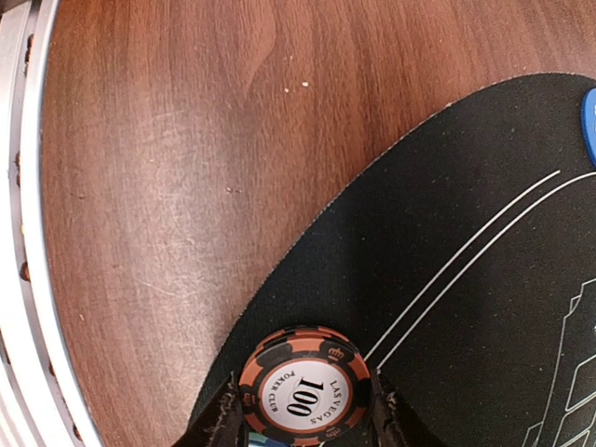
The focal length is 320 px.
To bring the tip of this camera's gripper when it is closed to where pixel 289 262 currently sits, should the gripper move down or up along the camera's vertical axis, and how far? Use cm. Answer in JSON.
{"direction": "up", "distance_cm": 4.1}

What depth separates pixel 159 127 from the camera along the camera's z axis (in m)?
0.097

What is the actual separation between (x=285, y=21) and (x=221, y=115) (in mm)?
43

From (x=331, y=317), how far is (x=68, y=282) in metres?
0.099

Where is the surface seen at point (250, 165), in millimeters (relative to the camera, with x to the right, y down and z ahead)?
(-17, -18, 100)

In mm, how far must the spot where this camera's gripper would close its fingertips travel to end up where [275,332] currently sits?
23

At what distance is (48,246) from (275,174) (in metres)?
0.093

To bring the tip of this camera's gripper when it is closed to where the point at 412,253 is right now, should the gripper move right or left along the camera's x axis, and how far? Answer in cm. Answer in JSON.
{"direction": "right", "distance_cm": 3.5}

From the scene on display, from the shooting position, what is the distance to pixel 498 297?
107 mm

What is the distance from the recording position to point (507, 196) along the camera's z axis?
106 mm

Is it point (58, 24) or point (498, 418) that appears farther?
point (498, 418)

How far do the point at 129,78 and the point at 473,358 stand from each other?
17.1 centimetres

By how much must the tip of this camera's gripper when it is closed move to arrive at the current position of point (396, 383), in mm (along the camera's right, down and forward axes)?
(33, 6, 13)

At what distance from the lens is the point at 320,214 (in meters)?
0.100

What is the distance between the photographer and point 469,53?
10.6 cm

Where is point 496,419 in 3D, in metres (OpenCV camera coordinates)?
(0.093, 0.095, 0.111)

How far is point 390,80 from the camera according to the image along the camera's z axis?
0.103m

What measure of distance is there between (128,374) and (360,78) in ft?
0.457

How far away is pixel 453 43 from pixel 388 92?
41 mm

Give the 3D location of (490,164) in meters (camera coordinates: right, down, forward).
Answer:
(0.071, -0.022, 0.105)

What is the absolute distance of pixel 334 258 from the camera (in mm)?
101

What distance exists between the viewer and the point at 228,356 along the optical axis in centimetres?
9.9

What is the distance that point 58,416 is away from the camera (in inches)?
3.69
